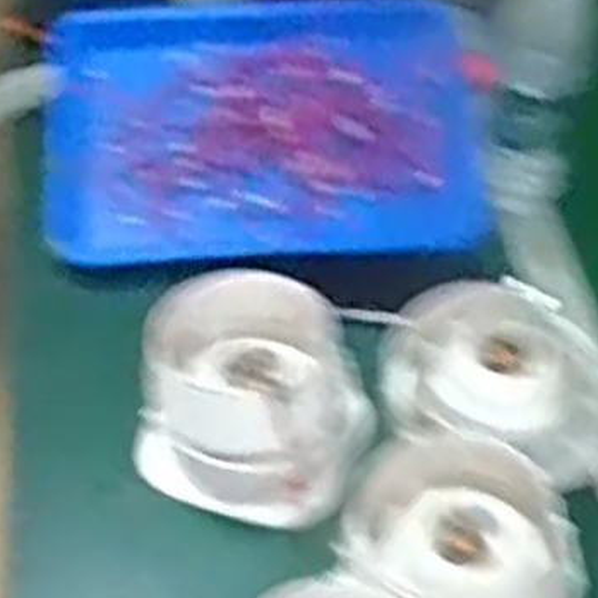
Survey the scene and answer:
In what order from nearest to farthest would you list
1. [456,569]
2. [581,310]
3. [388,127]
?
1. [456,569]
2. [581,310]
3. [388,127]

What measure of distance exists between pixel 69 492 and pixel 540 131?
0.439 metres

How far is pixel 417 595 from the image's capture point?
2.337ft

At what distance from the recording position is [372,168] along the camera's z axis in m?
1.033

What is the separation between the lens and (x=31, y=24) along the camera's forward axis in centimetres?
122.3

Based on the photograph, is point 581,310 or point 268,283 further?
point 581,310

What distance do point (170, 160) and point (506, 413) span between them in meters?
0.368

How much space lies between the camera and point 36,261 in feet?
3.231

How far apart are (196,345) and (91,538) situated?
14.6 centimetres

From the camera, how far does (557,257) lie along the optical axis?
996mm

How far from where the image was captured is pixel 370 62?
3.536ft

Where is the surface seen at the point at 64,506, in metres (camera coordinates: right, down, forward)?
(-0.160, 0.140, 0.851)

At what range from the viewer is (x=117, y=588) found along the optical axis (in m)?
0.798

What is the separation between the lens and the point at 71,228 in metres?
0.986

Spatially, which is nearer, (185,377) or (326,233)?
(185,377)

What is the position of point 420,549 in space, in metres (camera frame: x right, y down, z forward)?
(0.071, 0.145, 0.726)

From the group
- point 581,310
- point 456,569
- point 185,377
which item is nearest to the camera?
point 456,569

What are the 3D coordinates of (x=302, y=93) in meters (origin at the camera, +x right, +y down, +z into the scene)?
(0.003, -0.166, 1.059)

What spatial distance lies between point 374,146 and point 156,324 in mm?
290

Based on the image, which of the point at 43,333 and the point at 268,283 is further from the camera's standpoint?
the point at 43,333

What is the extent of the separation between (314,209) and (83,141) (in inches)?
7.70

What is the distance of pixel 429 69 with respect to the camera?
107.6 centimetres

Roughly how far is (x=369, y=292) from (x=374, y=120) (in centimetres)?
15.4
